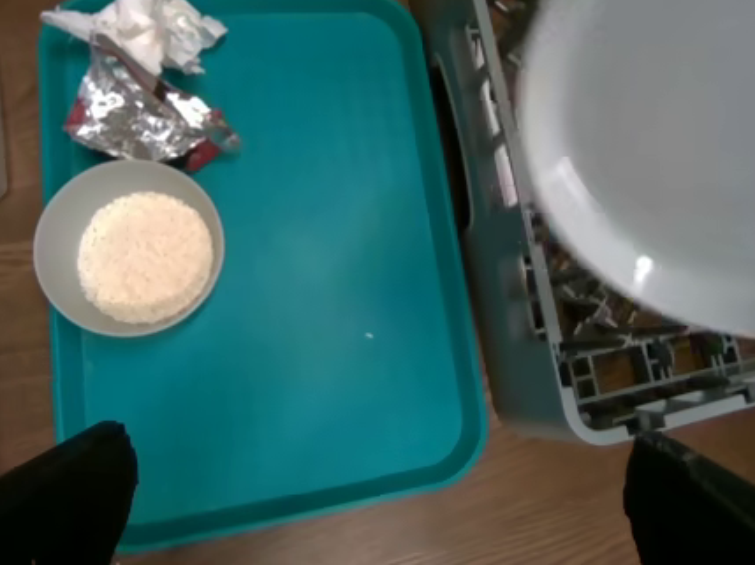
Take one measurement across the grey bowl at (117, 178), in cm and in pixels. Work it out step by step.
Physical size ≈ 12.1 cm
Edges: (129, 161), (129, 335)
Apparent size = 335 − 161 = 174 px
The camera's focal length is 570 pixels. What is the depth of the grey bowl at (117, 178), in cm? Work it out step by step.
Depth = focal length × physical size ÷ apparent size = 570 × 12.1 ÷ 174 = 39.6 cm
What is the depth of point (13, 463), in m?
0.385
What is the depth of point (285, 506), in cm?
40.8
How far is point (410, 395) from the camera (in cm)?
44.5
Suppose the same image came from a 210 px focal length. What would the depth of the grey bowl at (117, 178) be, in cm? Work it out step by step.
Depth = focal length × physical size ÷ apparent size = 210 × 12.1 ÷ 174 = 14.6 cm
